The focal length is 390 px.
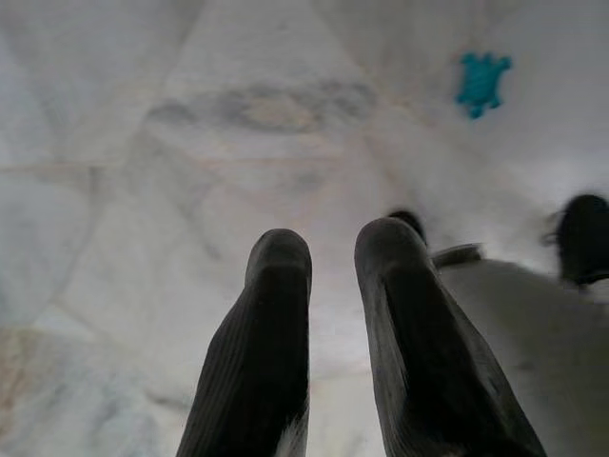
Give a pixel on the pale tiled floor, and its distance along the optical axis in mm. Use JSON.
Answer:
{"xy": [144, 144], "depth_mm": 657}

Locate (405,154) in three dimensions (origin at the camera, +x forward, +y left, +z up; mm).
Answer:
(594, -151, 115)

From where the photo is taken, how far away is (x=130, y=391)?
2.402ft

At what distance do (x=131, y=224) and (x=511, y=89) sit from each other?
2.142 feet

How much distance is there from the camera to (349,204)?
618 mm

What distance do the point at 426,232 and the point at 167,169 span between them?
0.44 meters

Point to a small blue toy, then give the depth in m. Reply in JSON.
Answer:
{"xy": [481, 81], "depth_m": 0.541}

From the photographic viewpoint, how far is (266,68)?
0.61 meters

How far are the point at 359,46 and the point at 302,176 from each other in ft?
0.71

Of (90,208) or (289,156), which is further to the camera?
(90,208)

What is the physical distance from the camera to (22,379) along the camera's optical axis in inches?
31.02

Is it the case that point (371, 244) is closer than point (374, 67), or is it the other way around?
point (371, 244)

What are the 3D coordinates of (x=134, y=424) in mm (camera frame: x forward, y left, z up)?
(741, 337, -378)

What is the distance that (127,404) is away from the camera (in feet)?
2.42

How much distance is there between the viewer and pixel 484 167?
1.898 ft

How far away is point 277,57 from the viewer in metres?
0.60

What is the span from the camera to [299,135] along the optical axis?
2.016 ft

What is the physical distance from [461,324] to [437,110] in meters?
0.57

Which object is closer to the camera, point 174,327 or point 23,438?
point 174,327
